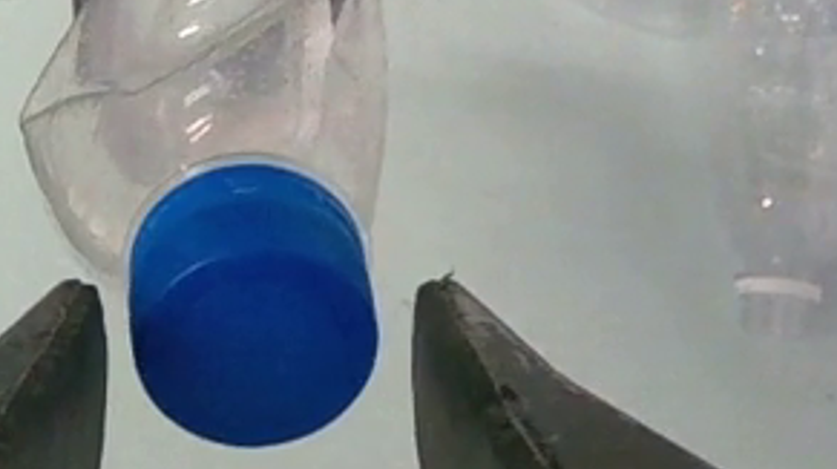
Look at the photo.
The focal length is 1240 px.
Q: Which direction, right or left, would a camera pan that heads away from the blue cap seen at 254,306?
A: right
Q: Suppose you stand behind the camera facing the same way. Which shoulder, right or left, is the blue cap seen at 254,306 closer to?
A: left
